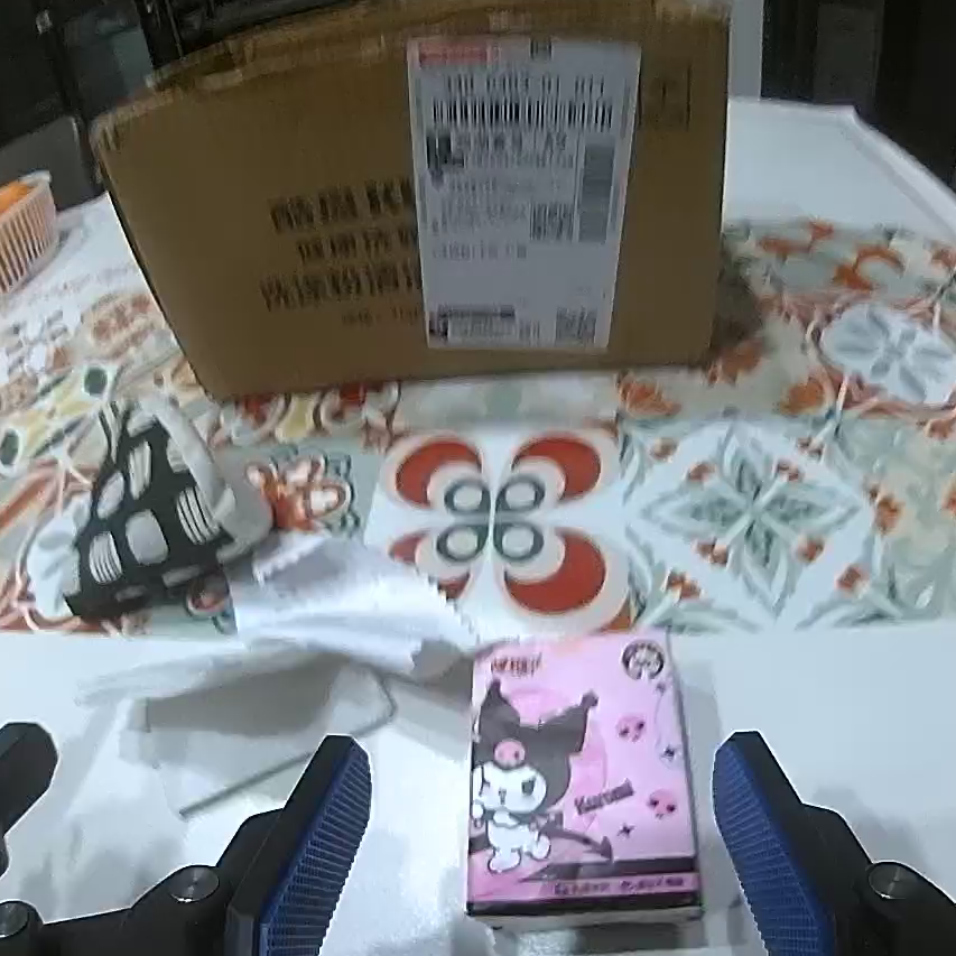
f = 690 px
Operator: Looking at the pink cartoon tissue pack, how wide is it?
Robot: roughly 5.2 cm
Operator: What's the depth to the pink cartoon tissue pack?
Robot: roughly 15.4 cm
Operator: I want the one farther from the camera, the table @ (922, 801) or the patterned runner.
Robot: the patterned runner
